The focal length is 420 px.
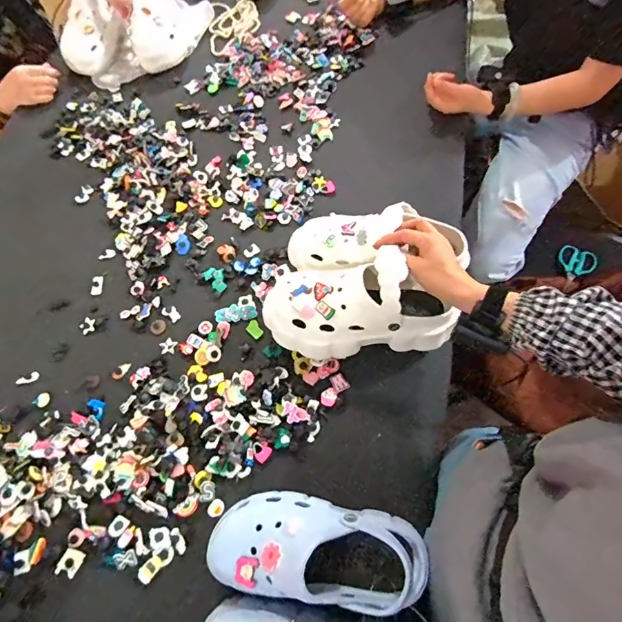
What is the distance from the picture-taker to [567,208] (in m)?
1.071

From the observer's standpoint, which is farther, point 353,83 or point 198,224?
point 353,83

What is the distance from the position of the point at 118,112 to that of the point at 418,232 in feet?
2.364

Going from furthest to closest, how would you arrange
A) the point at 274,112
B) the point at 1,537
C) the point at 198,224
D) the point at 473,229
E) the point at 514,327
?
the point at 473,229
the point at 274,112
the point at 198,224
the point at 1,537
the point at 514,327

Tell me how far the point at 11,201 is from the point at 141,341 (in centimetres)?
46.3

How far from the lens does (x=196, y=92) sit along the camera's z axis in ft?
3.016

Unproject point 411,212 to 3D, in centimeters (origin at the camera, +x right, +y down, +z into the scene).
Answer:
(14.9, -14.7, 62.3)

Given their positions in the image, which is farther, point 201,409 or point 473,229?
point 473,229

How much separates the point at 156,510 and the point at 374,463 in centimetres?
29.7

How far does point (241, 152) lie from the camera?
2.701ft

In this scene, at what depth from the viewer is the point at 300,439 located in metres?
0.587

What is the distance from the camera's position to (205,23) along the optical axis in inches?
39.11

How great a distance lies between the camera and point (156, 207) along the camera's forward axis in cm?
78.2

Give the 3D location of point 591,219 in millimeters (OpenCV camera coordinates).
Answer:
(706, -230, 1059)

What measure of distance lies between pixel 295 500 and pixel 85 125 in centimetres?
86.8

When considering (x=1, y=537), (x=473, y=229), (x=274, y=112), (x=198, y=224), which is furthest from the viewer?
(x=473, y=229)

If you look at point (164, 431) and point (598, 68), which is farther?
point (598, 68)

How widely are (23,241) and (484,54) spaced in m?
1.299

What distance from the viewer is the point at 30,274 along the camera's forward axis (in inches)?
29.99

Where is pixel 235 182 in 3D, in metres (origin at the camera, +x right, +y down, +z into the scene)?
(-0.143, -0.243, 0.794)

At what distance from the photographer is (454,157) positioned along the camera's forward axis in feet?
2.841

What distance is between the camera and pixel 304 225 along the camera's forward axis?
27.14 inches

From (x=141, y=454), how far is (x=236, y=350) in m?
0.195
